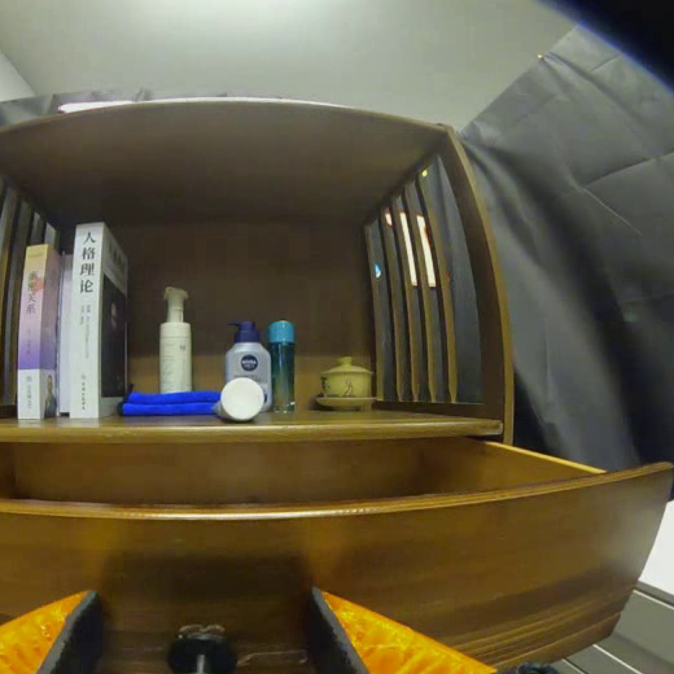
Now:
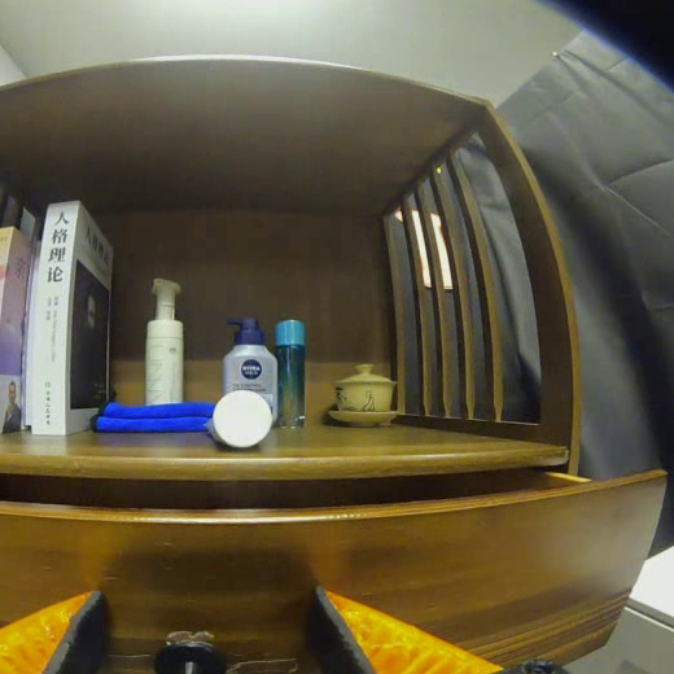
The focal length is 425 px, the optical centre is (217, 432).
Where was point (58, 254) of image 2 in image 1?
[88, 269]
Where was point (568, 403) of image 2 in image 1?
[500, 383]
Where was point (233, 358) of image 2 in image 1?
[234, 354]
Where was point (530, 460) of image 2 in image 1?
[471, 431]
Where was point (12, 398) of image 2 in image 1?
[50, 389]
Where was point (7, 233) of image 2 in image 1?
[42, 250]
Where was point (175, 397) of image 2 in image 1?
[185, 387]
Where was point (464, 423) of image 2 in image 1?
[428, 405]
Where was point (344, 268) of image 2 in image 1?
[329, 274]
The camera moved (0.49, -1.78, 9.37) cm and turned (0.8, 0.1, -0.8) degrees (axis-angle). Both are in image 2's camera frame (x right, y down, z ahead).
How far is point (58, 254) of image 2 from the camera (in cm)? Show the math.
Match in image 1: (88, 269)
Lens distortion: too large to triangulate
Estimated depth ≈ 35.5 cm
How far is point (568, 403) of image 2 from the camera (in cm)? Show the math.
Match in image 1: (500, 383)
Lens distortion: too large to triangulate
Estimated depth ≈ 22.9 cm
